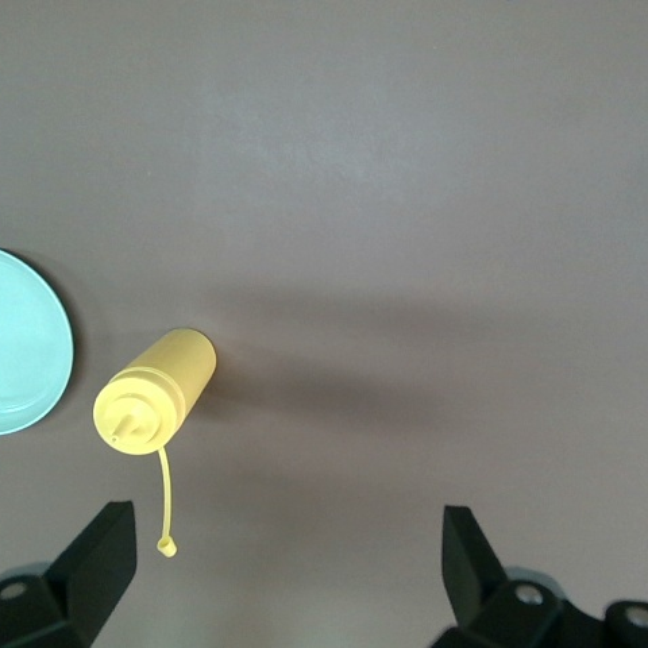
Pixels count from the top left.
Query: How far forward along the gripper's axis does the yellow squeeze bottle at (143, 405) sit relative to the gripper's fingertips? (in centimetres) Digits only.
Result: 21.6
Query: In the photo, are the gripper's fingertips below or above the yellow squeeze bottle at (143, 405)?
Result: below
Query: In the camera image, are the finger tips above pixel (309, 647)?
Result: yes
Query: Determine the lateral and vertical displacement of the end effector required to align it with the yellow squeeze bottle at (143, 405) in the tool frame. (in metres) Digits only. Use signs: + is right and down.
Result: -0.122, 0.023
